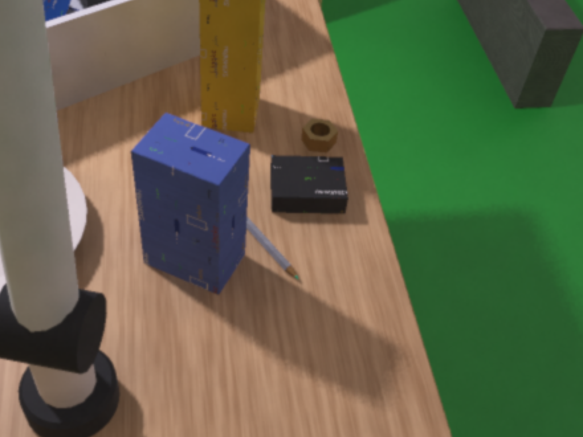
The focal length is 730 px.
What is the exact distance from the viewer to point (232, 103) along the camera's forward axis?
0.88 meters

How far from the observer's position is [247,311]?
741mm

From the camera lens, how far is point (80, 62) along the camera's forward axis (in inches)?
35.07

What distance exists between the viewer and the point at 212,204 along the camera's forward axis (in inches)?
25.60

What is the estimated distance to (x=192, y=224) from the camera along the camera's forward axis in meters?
0.68

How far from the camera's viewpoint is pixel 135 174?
66.8cm

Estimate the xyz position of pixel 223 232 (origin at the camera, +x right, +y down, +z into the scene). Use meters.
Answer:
(-0.064, 0.013, 0.687)

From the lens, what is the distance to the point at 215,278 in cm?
73.2

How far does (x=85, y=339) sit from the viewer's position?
0.55 meters

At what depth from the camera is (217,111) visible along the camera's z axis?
0.89 meters
